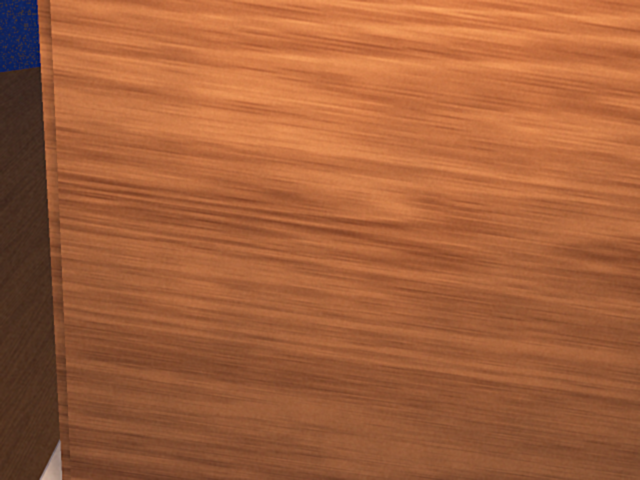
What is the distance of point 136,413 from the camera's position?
1.621 ft

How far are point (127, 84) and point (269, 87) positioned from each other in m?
0.072

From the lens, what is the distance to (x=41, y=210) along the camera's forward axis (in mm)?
2230

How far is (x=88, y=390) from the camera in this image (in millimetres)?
487

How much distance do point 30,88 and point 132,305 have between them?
9.379 ft

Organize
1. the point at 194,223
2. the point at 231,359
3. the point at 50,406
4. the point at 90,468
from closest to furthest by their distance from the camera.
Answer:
the point at 194,223 < the point at 231,359 < the point at 90,468 < the point at 50,406

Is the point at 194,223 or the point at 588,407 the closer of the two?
the point at 194,223

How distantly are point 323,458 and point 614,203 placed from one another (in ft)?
0.805

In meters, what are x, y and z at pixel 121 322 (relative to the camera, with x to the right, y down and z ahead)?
(-0.119, 0.050, 0.459)

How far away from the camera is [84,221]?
42.6cm

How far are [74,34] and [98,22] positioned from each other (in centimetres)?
1.4

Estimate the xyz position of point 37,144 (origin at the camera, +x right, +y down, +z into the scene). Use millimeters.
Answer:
(-964, -326, 2606)

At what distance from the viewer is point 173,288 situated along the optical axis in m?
0.444

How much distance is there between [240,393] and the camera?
48.0 cm

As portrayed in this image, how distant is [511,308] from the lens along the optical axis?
1.430ft

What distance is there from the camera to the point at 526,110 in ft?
1.240

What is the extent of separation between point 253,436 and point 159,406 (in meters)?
0.064

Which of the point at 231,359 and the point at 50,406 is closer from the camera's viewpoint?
the point at 231,359

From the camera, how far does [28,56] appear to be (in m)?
3.206

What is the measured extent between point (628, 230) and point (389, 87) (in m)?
0.151

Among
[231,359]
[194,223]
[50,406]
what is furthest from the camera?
[50,406]

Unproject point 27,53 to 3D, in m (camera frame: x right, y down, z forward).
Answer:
(-1.224, -0.780, 3.197)

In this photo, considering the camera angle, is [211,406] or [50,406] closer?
[211,406]
